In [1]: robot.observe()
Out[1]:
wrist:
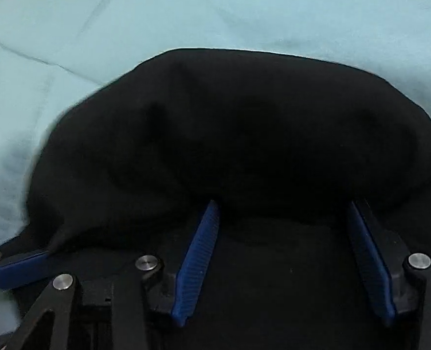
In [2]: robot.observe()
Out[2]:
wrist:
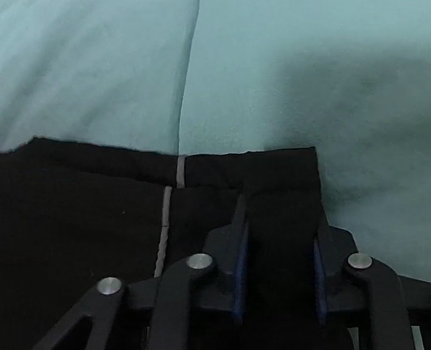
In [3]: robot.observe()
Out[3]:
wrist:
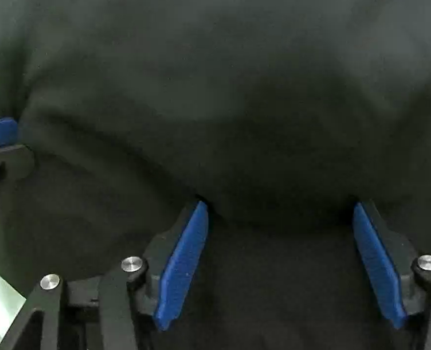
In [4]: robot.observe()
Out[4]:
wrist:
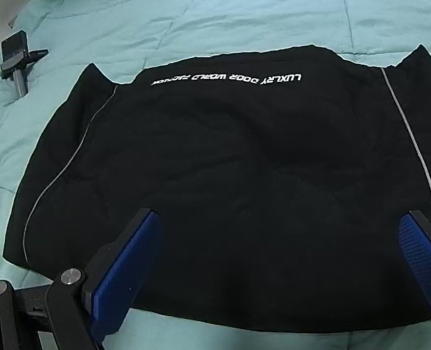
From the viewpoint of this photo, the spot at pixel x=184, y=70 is 369 mm away.
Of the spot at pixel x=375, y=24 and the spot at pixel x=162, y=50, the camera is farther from the spot at pixel x=162, y=50.
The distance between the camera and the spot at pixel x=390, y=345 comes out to 180 mm.
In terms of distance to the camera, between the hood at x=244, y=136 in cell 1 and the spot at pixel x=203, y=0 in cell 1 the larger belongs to the spot at pixel x=203, y=0 in cell 1.
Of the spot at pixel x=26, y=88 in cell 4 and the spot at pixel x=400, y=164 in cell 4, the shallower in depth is the spot at pixel x=400, y=164 in cell 4.
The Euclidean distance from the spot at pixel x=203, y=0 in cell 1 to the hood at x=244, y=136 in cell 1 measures 133 mm.
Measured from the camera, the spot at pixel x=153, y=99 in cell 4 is 358 mm away.
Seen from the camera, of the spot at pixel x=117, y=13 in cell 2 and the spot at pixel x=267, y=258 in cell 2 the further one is the spot at pixel x=117, y=13 in cell 2.
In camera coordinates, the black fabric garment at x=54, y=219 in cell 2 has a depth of 168 mm.
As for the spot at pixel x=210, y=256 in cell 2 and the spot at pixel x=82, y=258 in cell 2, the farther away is the spot at pixel x=82, y=258 in cell 2.
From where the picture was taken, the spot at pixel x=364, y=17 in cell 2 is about 122 mm away.
